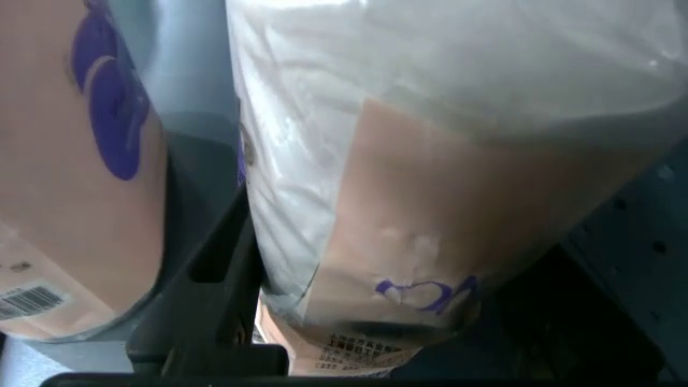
Out of the spot at column 17, row 247 and the spot at column 100, row 288, the one further from the camera is the spot at column 100, row 288.
Straight-line distance, the spot at column 100, row 288 to the spot at column 131, row 38: 27 cm.
Between the spot at column 200, row 132 and the spot at column 74, row 260, the nearer to the camera turns out to be the spot at column 74, row 260.
The picture puts the spot at column 131, row 38 at a depth of 33 cm.
